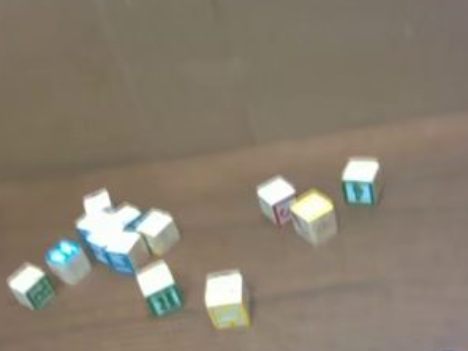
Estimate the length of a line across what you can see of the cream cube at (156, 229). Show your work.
True span: about 4.3 cm
Edge pixels: (143, 216), (172, 245)
Apparent span = sqrt((172 - 143)^2 + (245 - 216)^2) = 41 px
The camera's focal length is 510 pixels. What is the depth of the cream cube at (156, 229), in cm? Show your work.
Distance from the camera = focal length * true span / apparent span = 510 * 4.3 / 41 = 53.5 cm
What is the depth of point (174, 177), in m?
0.661
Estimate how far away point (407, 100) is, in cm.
57.8
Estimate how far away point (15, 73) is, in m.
0.694
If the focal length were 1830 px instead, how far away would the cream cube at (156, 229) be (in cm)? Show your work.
Distance from the camera = focal length * true span / apparent span = 1830 * 4.3 / 41 = 191.9 cm
